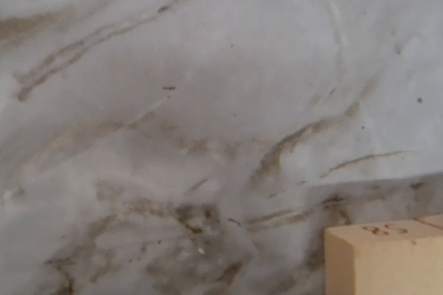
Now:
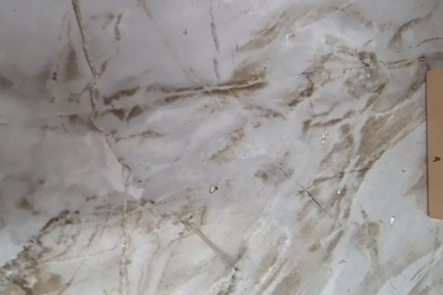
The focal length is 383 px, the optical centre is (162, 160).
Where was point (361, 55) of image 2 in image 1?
[182, 212]
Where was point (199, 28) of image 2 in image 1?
out of view
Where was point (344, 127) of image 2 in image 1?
out of view
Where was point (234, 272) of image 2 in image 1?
out of view
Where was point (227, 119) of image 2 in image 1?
out of view
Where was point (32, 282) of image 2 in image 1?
out of view
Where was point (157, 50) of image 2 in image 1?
out of view
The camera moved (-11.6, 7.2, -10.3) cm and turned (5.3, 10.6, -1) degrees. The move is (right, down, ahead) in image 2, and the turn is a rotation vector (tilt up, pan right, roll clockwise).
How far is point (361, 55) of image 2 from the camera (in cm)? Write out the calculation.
Same point in image 1: (182, 212)
Lens distortion: small, but non-square pixels can throw off triangulation
Depth ≈ 19.9 cm
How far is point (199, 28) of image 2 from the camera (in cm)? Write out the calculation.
Same point in image 1: out of view, so can't triangulate
Depth ≈ 17.7 cm
